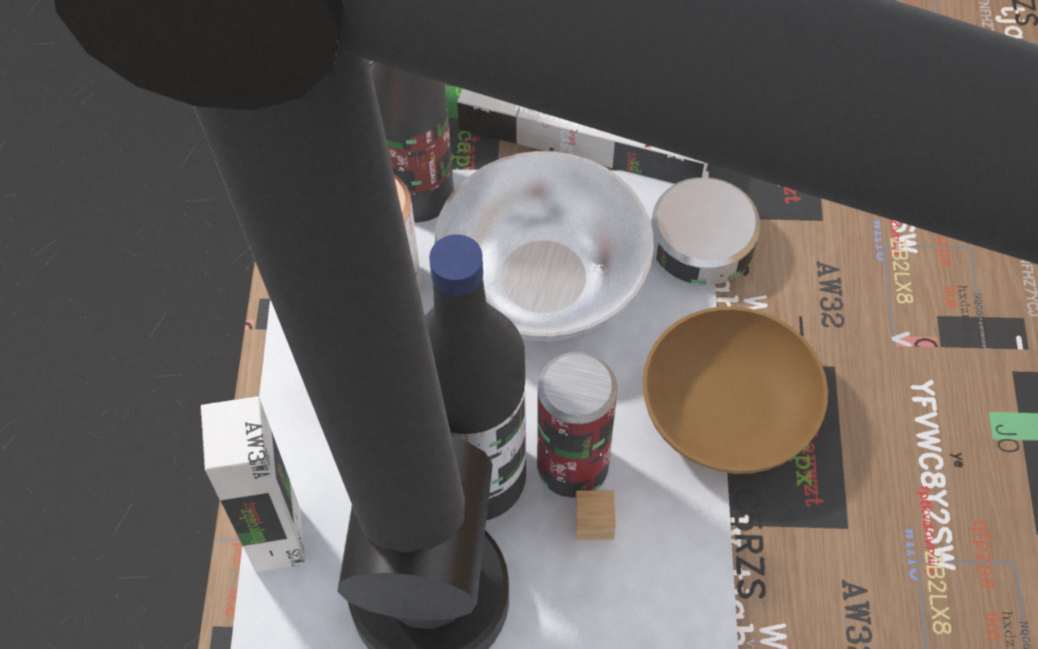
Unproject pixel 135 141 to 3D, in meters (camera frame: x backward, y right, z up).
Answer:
(-2.127, -0.566, 0.270)

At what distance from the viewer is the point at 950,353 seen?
1.113m

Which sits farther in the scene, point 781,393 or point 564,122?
point 564,122

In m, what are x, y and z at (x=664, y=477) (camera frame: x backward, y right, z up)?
(-1.062, 0.107, -0.113)

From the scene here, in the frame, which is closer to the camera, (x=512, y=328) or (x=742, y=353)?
(x=512, y=328)

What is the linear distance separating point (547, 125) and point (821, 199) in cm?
23.3

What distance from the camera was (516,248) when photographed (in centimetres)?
115.6

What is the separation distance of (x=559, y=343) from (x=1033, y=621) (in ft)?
1.300

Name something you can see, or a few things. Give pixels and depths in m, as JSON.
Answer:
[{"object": "bowl", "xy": [735, 389], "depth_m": 1.092}, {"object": "cube", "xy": [595, 515], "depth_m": 1.018}]

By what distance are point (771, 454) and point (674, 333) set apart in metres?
0.116

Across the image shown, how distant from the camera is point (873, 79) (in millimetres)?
422

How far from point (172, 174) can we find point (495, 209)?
3.508ft

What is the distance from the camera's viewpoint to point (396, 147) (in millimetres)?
1087

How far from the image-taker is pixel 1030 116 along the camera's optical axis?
1.390 ft

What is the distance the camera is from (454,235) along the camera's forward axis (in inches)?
31.86

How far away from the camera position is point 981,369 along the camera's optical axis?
1106mm

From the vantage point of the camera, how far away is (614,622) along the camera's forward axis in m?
1.008

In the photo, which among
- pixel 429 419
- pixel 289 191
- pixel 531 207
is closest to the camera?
pixel 289 191
